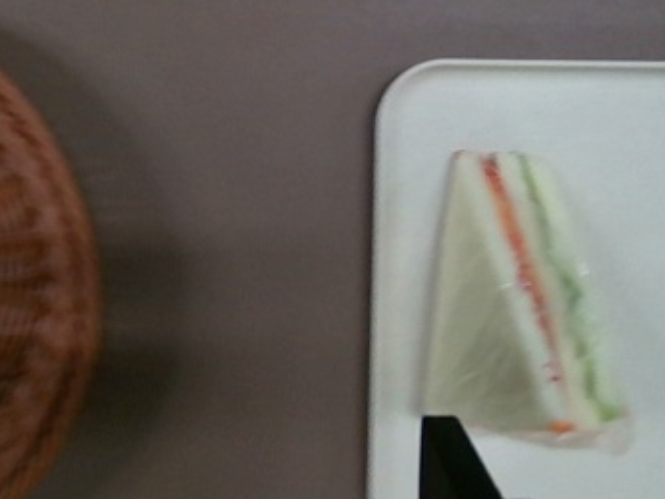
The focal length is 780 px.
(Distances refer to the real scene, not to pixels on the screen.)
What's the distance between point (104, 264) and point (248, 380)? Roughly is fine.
The distance separating point (104, 264) and point (248, 380) is roughly 10 cm.

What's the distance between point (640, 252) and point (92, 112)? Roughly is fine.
The distance separating point (640, 252) and point (92, 112) is roughly 30 cm.

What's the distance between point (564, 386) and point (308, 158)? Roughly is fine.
The distance separating point (564, 386) and point (308, 158) is roughly 17 cm.

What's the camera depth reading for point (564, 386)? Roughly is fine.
Looking through the camera, point (564, 386) is about 34 cm away.

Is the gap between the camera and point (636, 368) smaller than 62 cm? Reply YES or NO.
YES.

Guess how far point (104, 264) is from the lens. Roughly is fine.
The camera sees point (104, 264) at a depth of 41 cm.

